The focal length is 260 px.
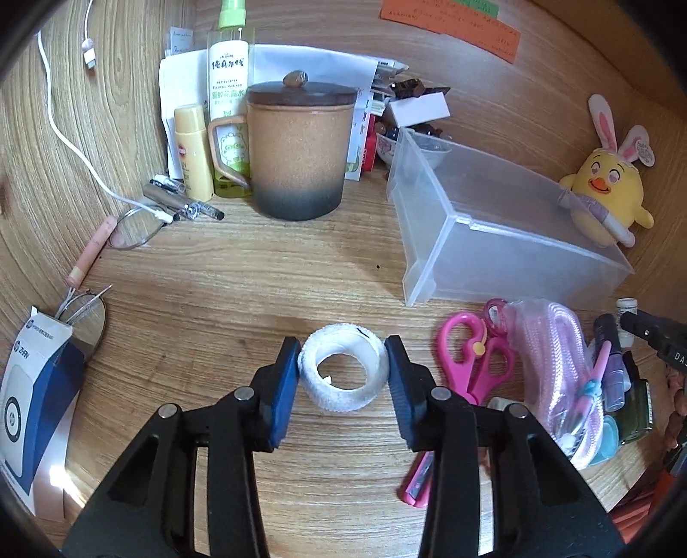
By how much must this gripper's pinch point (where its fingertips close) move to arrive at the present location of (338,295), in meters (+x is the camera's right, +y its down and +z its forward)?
(-0.003, -0.023, 0.049)

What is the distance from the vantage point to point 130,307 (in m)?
0.15

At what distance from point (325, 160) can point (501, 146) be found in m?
0.34

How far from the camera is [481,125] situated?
1.045 feet

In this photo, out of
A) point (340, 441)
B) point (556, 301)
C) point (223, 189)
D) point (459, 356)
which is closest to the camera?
point (340, 441)

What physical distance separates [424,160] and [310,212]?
0.341 ft

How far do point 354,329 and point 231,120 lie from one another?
0.614ft

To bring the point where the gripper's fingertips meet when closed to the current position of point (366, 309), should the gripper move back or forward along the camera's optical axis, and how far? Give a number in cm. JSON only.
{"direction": "forward", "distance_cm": 4.4}

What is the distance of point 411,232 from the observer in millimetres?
195

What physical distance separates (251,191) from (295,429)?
0.20 m

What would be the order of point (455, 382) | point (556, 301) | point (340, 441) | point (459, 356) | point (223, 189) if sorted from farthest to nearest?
point (223, 189) → point (556, 301) → point (459, 356) → point (455, 382) → point (340, 441)

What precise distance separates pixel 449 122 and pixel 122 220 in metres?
0.44

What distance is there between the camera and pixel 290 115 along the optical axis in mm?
152

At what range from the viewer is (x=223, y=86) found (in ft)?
0.52

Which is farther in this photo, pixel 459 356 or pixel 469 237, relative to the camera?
pixel 459 356

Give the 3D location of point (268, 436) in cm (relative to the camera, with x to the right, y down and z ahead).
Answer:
(-2.1, 4.4, 6.3)

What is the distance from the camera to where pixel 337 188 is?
224mm

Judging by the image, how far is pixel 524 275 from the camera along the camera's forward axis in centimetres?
16.0

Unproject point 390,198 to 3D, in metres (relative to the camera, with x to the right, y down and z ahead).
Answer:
(0.050, -0.084, 0.268)

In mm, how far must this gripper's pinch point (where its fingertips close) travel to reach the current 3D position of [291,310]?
51

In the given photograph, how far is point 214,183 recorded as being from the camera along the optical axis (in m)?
0.23

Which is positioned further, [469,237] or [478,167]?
[478,167]

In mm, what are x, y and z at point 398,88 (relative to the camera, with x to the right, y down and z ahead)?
(70, -241, 268)

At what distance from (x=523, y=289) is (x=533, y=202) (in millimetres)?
182

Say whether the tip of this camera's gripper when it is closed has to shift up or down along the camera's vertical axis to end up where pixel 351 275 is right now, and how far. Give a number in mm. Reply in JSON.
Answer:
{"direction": "up", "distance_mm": 36}

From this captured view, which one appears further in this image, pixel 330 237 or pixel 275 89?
pixel 330 237

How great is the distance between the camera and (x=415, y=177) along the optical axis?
182mm
